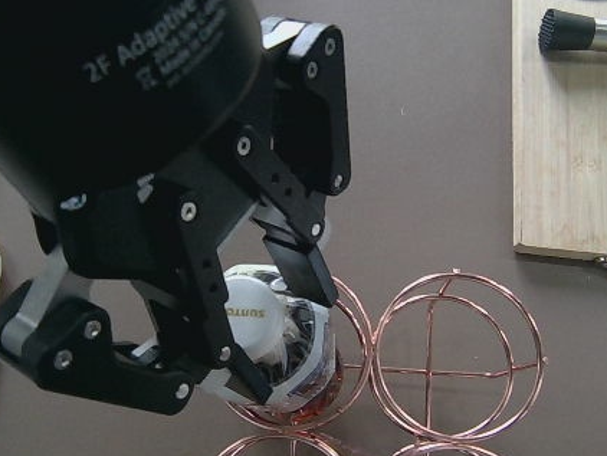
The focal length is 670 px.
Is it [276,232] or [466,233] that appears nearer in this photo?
[276,232]

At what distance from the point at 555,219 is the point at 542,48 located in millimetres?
148

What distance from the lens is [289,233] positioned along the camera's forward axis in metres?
0.248

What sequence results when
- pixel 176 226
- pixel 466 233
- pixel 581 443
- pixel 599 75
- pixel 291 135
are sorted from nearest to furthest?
pixel 176 226
pixel 291 135
pixel 581 443
pixel 466 233
pixel 599 75

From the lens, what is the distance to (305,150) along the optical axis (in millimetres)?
240

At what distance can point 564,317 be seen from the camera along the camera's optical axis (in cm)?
48.5

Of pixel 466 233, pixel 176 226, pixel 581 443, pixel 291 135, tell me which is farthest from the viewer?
pixel 466 233

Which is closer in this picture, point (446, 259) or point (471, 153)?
point (446, 259)

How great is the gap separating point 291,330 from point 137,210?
13.6 centimetres

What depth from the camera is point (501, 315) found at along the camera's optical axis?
1.586 ft

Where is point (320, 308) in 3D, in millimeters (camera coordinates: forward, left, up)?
(301, -7, -36)

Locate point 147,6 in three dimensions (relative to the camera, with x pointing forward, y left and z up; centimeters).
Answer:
(13.4, 3.1, 4.3)

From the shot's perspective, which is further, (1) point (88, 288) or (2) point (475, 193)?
(2) point (475, 193)

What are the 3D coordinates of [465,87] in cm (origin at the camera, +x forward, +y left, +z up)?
(55.2, -13.2, 11.5)

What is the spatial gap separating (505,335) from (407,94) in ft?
0.682

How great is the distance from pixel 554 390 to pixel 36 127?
422 mm

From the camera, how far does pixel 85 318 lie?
0.182 metres

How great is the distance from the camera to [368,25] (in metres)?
0.572

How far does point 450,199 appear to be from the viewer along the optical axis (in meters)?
0.516

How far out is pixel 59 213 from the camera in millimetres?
160

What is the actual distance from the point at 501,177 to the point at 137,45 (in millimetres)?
430

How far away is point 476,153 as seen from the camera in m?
0.531

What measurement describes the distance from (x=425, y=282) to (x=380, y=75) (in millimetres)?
179
